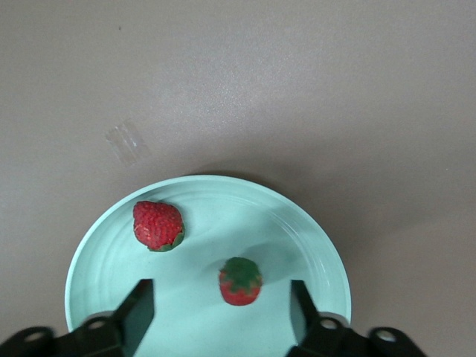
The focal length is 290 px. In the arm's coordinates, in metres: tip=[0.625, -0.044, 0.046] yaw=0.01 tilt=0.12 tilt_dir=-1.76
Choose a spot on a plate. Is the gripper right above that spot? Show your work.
Plate: pixel (235, 217)
Where the gripper would land: (227, 252)
Offset right in the picture ≈ 0.006 m
Offset up in the picture ≈ 0.027 m
Picture right, in the arm's axes = (cos(yaw), sin(yaw)) = (cos(0.01), sin(0.01)) = (1.000, 0.010)
Picture up, in the arm's axes = (-sin(yaw), cos(yaw)) = (-0.010, 1.000)
Move = offset right × picture right + offset up × picture up = 0.006 × (1.000, 0.010) + 0.027 × (-0.010, 1.000) = (0.006, 0.027) m
New position = tip + move = (0.625, -0.044) + (0.006, 0.027) = (0.631, -0.017) m
Length of the move = √(0.006² + 0.027²) = 0.028 m
Lined up (within 0.02 m)? 0.028 ≥ 0.02, so no
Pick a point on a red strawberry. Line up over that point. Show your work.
Red strawberry: pixel (159, 230)
Where the gripper would land: (227, 252)
Offset right in the picture ≈ -0.041 m
Offset up in the picture ≈ 0.028 m
Picture right, in the arm's axes = (cos(yaw), sin(yaw)) = (cos(0.01), sin(0.01)) = (1.000, 0.010)
Picture up, in the arm's axes = (-sin(yaw), cos(yaw)) = (-0.010, 1.000)
Move = offset right × picture right + offset up × picture up = -0.041 × (1.000, 0.010) + 0.028 × (-0.010, 1.000) = (-0.041, 0.028) m
New position = tip + move = (0.625, -0.044) + (-0.041, 0.028) = (0.584, -0.016) m
Length of the move = √((-0.041)² + 0.028²) = 0.050 m
Lined up before moving (within 0.02 m)? 0.050 ≥ 0.02, so no
